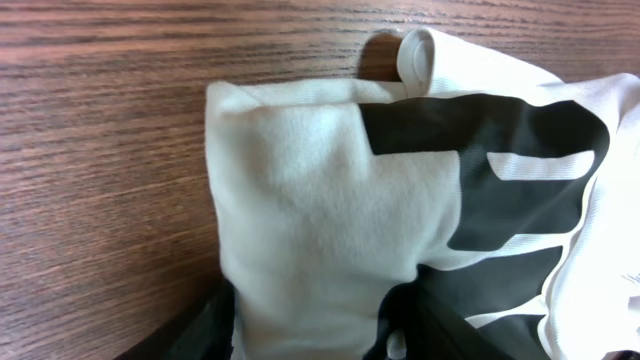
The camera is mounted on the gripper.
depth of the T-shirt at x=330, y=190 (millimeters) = 71
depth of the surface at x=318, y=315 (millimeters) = 80
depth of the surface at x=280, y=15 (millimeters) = 88
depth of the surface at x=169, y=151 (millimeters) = 83
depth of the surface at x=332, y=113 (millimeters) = 72
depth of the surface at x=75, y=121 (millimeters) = 72
